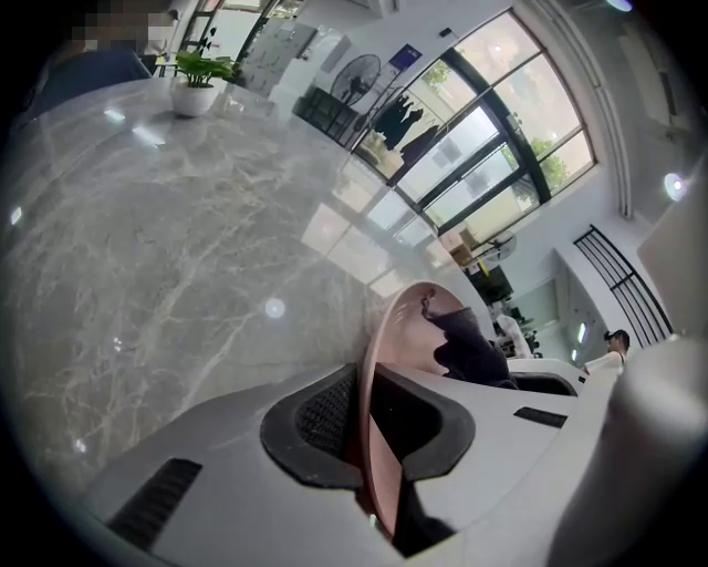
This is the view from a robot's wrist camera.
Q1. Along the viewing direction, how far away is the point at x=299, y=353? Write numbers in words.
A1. Ten centimetres.

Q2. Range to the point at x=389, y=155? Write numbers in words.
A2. Two hundred sixty-nine centimetres.

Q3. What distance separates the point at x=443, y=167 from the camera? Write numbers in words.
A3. Two hundred sixty-four centimetres.

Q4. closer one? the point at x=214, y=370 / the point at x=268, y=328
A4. The point at x=214, y=370.

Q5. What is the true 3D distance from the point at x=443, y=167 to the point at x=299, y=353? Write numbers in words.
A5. Three hundred seventy-five centimetres.

